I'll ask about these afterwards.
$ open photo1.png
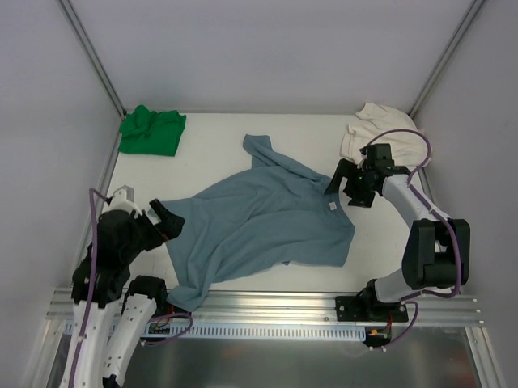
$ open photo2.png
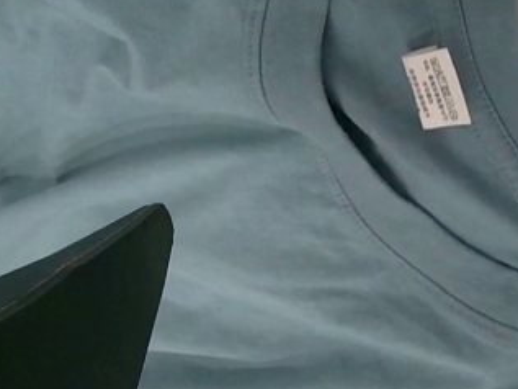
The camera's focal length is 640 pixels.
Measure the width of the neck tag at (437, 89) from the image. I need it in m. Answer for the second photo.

0.016m

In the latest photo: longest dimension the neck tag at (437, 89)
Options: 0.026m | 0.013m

0.026m

